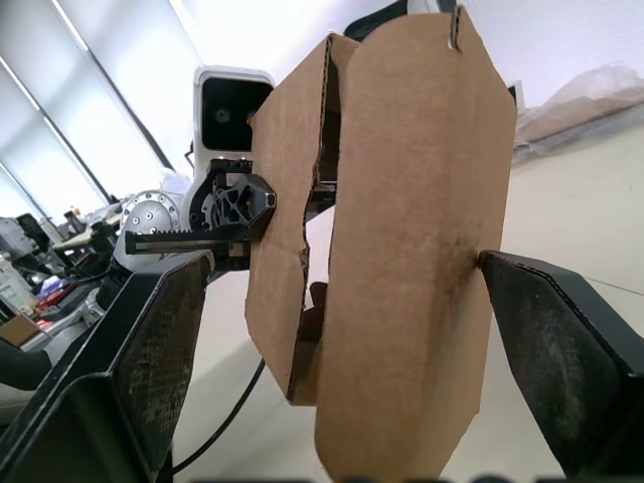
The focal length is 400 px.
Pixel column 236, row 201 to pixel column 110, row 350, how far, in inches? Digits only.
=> 4.5
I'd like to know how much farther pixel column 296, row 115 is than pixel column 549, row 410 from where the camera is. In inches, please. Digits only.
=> 1.5
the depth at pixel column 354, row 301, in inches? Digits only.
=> 3.3
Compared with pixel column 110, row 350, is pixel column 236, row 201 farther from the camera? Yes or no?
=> yes
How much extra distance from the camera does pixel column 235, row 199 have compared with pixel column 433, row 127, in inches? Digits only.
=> 3.8
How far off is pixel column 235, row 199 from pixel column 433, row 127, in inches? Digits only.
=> 4.5
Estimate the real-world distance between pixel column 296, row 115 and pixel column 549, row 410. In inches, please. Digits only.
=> 3.7
